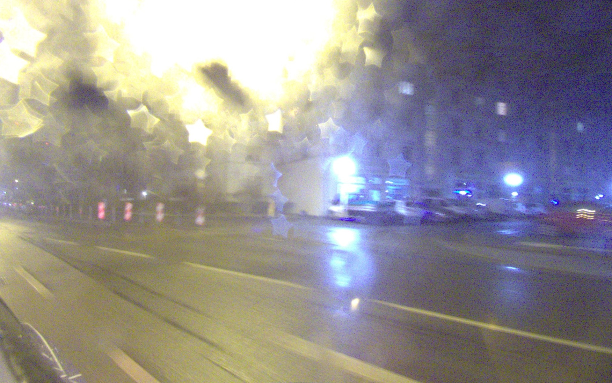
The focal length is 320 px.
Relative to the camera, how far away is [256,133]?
3206cm

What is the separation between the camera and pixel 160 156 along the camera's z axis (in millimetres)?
41717

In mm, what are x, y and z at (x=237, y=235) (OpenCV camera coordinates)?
(-2324, 1585, 11637)

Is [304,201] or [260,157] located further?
[260,157]

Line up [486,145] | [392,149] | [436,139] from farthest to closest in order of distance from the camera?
[486,145], [436,139], [392,149]

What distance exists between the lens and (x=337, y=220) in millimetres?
21201

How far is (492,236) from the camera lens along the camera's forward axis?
12195 millimetres

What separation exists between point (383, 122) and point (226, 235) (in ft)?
68.2

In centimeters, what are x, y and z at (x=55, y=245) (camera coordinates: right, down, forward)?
(-682, 148, 884)

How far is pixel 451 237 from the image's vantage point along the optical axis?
11.8 meters

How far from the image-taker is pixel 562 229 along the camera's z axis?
13.2 metres

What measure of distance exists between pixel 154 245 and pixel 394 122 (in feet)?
71.1

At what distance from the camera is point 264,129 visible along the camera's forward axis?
3251 centimetres

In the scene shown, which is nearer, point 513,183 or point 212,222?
point 212,222

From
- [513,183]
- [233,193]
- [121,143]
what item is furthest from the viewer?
[121,143]

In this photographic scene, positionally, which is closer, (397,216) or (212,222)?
(212,222)

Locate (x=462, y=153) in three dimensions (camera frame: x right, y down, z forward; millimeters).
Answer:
(16440, -3640, 32424)

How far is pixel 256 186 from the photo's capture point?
26.1 m

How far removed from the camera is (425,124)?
3032cm

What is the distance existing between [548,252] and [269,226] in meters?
11.0

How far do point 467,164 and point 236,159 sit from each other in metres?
23.5

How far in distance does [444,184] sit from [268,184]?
57.3 feet

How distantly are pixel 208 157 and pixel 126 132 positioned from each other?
2652 cm
